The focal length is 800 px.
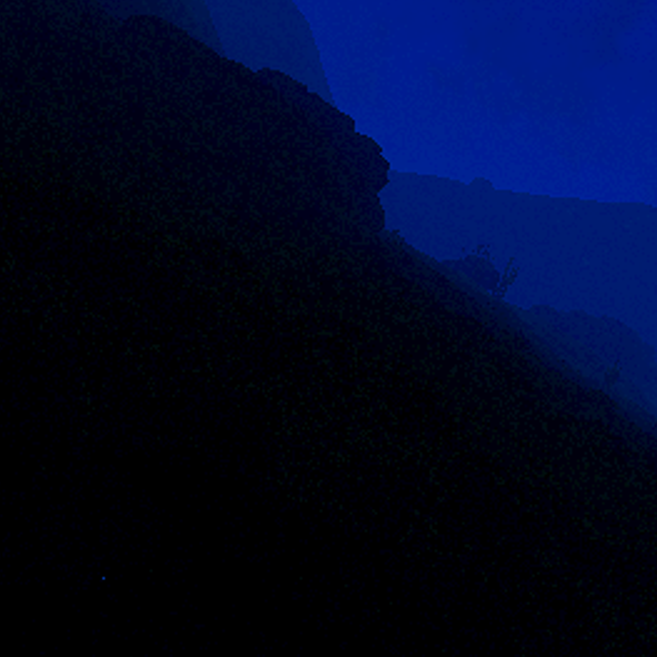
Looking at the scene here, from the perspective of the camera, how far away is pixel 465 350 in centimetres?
2485

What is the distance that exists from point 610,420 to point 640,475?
13120mm

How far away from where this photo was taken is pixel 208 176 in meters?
27.8

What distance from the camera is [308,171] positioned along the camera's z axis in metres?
37.4

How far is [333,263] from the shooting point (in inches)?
1035

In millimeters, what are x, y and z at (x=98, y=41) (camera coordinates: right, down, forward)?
(-9099, -11604, 31893)

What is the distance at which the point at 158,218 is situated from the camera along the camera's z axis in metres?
21.5

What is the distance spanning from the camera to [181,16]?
57.3 m

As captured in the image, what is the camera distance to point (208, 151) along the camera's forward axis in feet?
93.6

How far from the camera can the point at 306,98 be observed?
46.5 m

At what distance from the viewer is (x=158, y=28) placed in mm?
37339

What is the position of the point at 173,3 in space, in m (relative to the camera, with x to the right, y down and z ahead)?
(-11.14, -23.80, 57.26)

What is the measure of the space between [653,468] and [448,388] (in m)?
7.69

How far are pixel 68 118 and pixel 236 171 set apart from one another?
5817 millimetres

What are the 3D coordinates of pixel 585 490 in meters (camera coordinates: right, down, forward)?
(5.97, 3.66, 18.37)

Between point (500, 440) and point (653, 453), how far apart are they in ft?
41.9
